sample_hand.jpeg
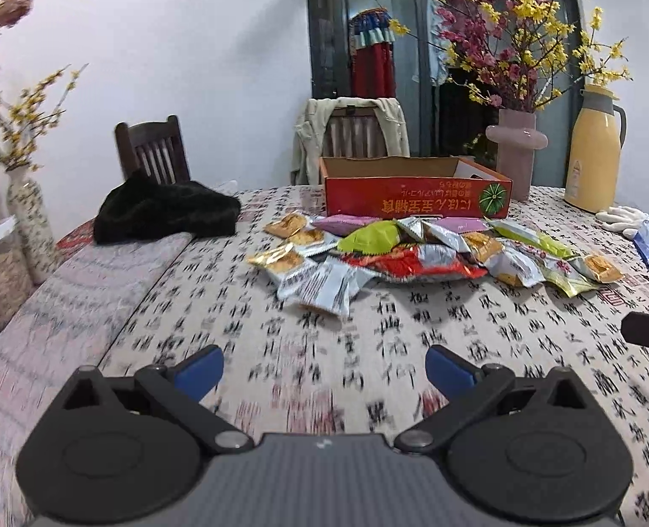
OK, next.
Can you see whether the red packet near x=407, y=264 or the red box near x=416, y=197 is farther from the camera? The red box.
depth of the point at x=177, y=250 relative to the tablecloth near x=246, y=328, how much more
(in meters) 0.133 m.
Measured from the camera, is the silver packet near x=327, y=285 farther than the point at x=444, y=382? Yes.
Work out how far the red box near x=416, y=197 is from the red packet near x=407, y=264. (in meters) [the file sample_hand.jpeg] 0.211 m.
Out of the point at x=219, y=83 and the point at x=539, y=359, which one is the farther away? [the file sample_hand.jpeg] The point at x=219, y=83.
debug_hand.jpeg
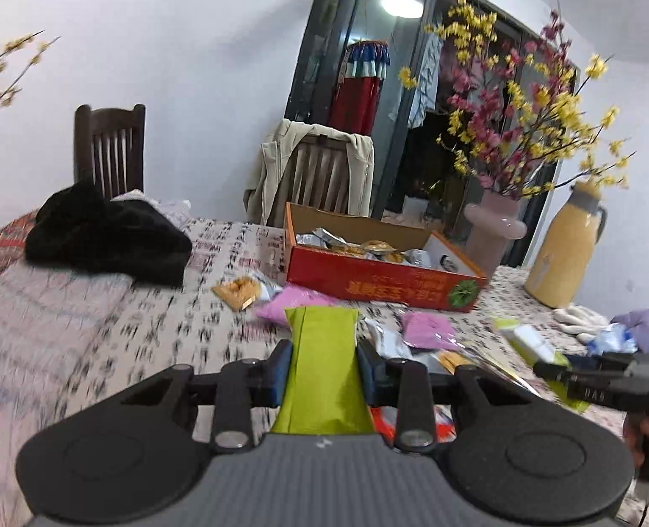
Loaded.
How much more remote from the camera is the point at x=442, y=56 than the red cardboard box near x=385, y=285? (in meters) 1.704 m.
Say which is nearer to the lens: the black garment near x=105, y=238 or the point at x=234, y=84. The black garment near x=105, y=238.
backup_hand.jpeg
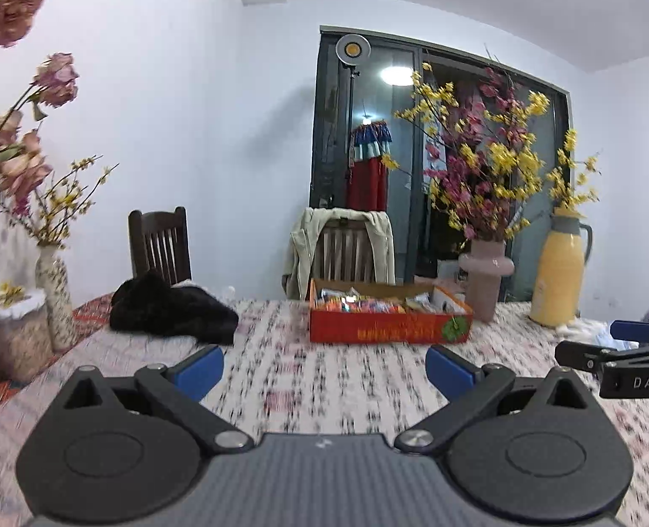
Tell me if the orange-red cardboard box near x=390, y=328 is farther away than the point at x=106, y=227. No.
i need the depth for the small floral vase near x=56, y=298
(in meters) 0.401 m.
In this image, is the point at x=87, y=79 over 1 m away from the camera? No.
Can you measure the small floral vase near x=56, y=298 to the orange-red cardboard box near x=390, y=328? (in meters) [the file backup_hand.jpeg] 0.620 m.
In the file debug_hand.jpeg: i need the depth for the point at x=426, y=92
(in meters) 2.253 m.
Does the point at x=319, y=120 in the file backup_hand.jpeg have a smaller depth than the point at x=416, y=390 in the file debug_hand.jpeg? No.
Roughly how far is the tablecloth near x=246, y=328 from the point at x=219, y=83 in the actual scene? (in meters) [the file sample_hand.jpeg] 1.831 m.
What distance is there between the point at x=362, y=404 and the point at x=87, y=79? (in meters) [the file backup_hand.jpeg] 0.946 m.
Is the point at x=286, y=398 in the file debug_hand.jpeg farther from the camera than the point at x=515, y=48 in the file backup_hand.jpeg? No.
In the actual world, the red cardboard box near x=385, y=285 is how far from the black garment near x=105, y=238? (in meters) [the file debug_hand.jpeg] 0.403 m.
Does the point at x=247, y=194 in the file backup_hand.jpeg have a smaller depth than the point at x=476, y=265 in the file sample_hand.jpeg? No.
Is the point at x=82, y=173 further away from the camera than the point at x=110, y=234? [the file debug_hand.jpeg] Yes.
